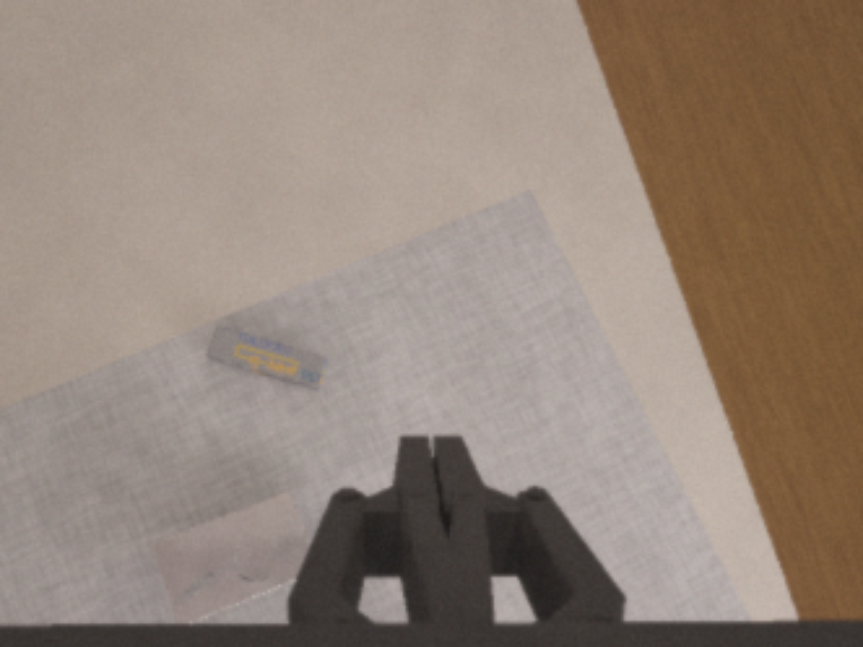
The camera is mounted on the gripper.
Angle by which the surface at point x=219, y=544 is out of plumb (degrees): 89°
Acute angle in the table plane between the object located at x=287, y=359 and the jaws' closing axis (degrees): 16°
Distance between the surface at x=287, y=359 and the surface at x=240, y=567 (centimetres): 10.8 centimetres
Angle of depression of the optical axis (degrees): 75°
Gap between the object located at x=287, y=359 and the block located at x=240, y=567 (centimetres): 5.3 centimetres
